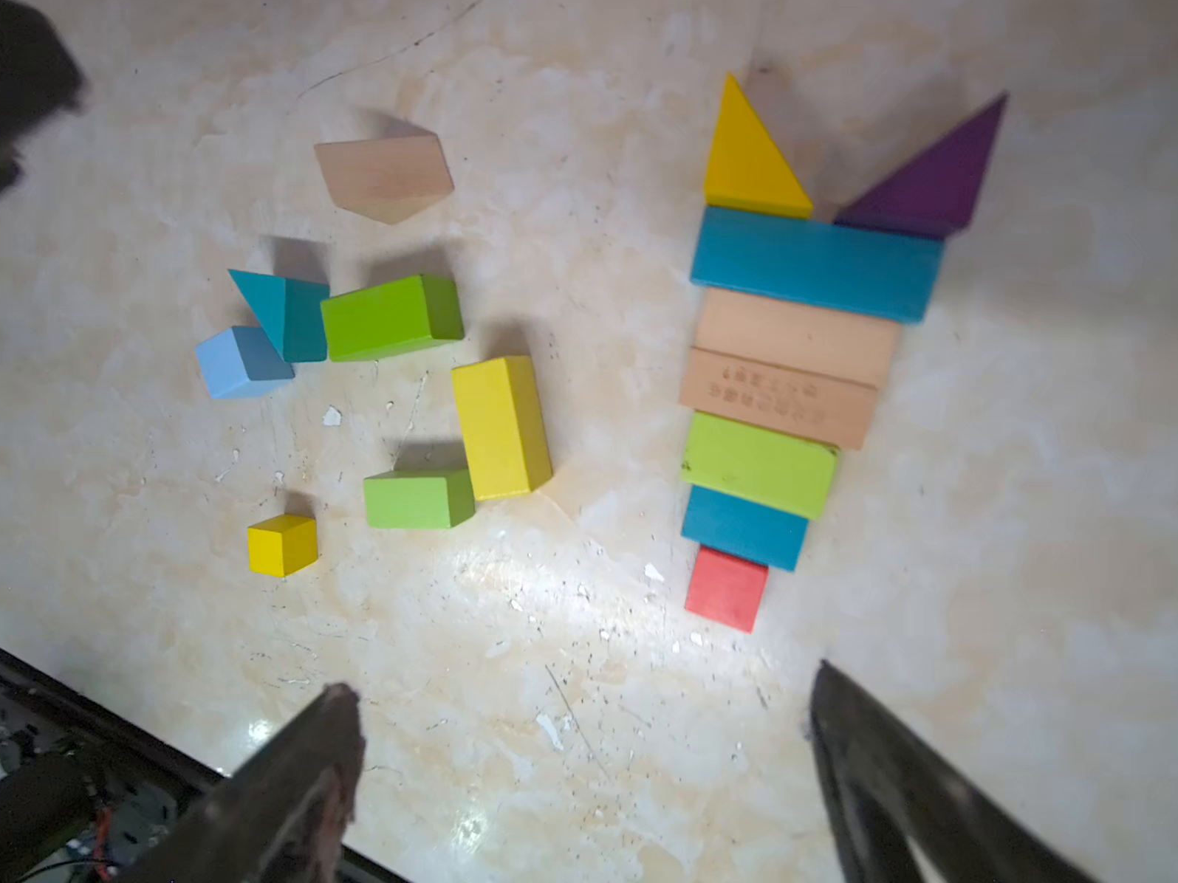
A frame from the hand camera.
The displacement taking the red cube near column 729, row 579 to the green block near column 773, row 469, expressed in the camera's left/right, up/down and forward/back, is 0.6 inches right, 1.8 inches up and 0.4 inches back.
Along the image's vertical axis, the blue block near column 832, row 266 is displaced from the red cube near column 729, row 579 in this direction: up.
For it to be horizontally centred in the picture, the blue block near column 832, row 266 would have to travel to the left.
